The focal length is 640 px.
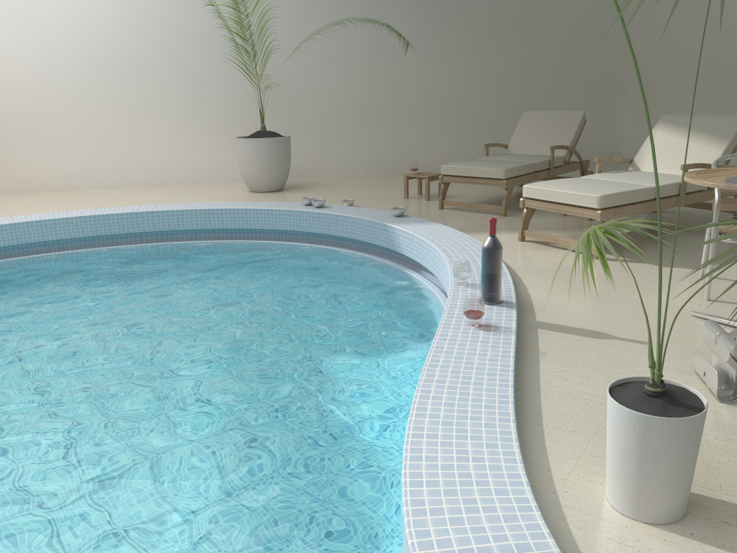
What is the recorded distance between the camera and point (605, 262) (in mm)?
2034

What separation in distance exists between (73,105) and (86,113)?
0.56 ft

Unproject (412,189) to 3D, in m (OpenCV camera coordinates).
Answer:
(0.53, -1.04, 7.58)

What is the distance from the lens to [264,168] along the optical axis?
745 centimetres

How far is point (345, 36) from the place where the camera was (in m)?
8.39

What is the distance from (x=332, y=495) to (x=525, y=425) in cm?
73

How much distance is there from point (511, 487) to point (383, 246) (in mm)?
3891

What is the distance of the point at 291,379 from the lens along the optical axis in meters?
3.22

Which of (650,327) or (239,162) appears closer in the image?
(650,327)

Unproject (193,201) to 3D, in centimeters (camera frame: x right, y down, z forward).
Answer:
(-194, -83, 711)

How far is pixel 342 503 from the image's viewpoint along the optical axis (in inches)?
88.2

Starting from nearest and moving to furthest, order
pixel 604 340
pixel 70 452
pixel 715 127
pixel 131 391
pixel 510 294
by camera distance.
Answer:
pixel 70 452
pixel 604 340
pixel 131 391
pixel 510 294
pixel 715 127

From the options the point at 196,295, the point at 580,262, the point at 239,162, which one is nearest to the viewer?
the point at 580,262

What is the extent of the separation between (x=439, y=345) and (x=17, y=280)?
13.0 ft

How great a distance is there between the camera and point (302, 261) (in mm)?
5492

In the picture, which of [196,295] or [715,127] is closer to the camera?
[196,295]

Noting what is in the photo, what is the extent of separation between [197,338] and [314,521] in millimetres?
1905

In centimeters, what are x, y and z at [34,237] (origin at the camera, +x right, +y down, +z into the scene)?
(-308, -36, 590)

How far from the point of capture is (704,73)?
7823 mm

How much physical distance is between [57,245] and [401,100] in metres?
4.82

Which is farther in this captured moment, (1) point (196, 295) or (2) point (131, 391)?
(1) point (196, 295)

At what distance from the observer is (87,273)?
5305 mm

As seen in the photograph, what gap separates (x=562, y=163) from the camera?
6575 millimetres
